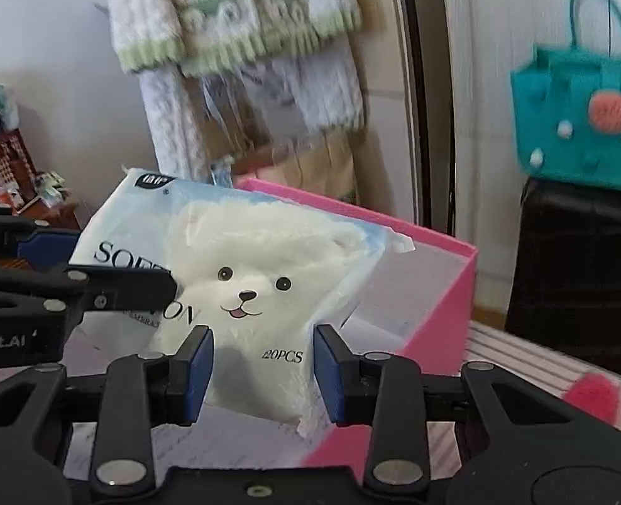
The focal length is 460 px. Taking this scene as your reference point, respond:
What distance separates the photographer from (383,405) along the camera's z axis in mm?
81

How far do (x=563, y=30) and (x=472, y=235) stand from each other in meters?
0.56

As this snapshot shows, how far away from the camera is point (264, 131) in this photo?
1.55 m

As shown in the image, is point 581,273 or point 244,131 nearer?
point 581,273

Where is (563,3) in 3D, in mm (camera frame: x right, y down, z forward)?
(497, -459, 705)

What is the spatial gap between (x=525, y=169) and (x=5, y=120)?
127.3cm

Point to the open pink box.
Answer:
[439, 292]

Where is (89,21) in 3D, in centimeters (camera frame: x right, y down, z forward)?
(-66.6, -71.0, 119.8)

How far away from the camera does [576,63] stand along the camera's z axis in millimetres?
643

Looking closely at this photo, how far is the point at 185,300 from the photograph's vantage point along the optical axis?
0.18 meters

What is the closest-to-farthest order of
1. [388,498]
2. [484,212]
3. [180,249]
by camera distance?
[388,498] < [180,249] < [484,212]

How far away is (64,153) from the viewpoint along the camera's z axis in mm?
1294

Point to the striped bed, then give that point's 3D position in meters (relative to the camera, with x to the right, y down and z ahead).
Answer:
(534,356), at (0.176, 0.081, 0.330)

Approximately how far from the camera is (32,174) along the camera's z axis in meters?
1.09

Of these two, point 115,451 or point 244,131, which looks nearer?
point 115,451

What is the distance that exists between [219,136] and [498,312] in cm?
100.5

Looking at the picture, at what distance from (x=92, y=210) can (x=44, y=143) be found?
28.2 cm

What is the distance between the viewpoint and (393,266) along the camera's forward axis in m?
0.32

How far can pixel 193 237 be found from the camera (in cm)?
19.7
